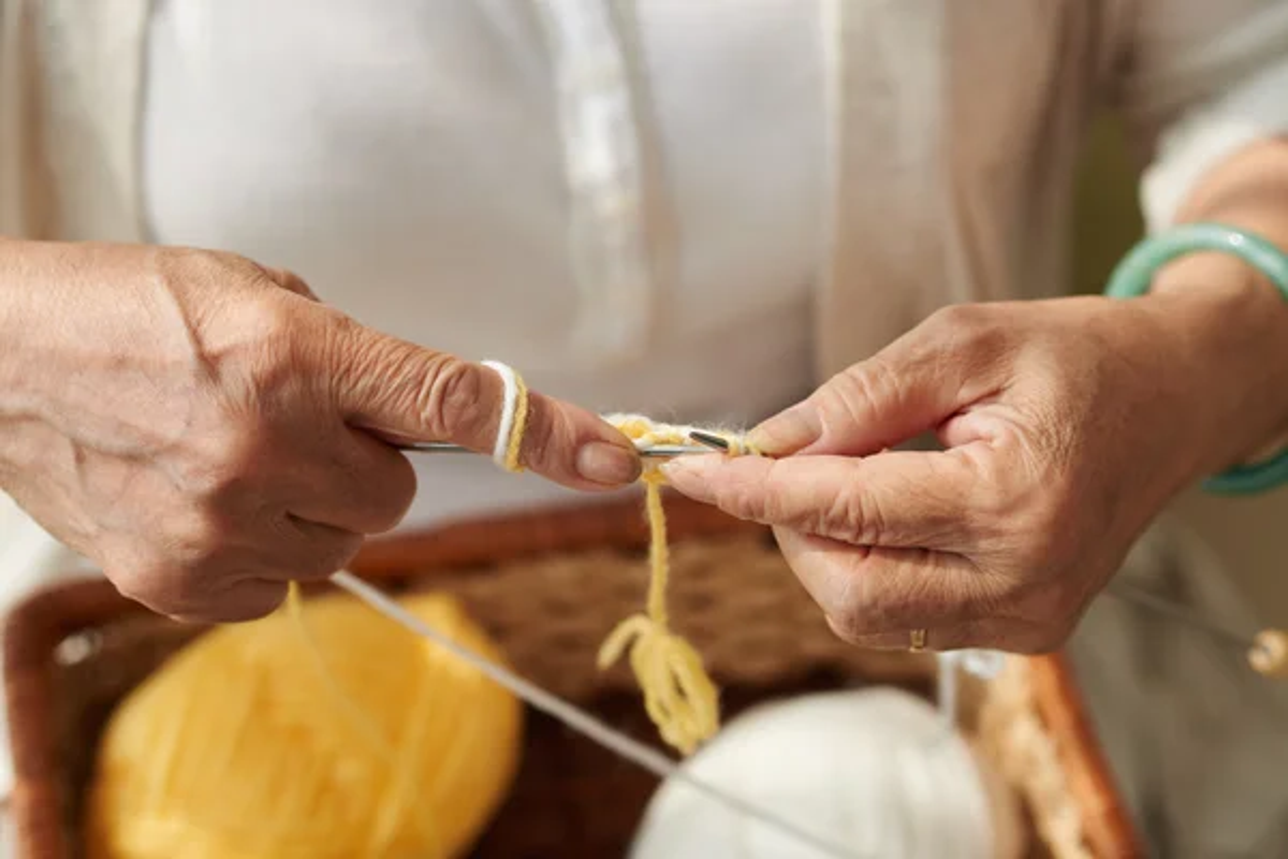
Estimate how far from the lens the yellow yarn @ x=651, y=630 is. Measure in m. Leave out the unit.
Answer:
0.424
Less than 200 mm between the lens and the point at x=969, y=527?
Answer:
no
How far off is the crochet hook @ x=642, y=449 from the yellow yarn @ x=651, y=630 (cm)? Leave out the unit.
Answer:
7.1
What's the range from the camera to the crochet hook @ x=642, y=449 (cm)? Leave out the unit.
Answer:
36.9
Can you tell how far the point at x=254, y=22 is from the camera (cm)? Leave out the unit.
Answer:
42.1
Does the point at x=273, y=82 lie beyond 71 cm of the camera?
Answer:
no
